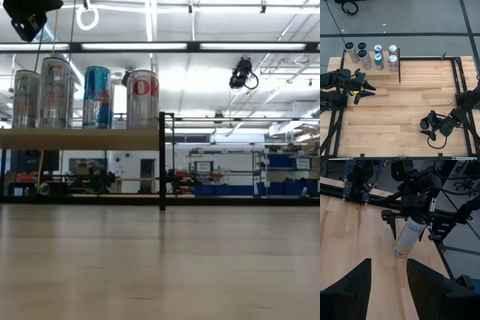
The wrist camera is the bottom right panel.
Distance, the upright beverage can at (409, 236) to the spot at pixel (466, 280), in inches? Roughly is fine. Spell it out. Nine inches
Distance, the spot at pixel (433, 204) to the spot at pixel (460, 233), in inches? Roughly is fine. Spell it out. Eighty-two inches
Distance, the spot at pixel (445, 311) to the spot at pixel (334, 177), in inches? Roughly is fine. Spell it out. One hundred seventeen inches
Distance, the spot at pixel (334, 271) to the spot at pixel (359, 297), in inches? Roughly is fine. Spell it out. Fourteen inches
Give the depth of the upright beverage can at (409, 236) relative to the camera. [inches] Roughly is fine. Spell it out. Nineteen inches
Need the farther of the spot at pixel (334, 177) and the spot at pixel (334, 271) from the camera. The spot at pixel (334, 177)
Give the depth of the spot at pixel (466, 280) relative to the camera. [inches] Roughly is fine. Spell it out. Nineteen inches
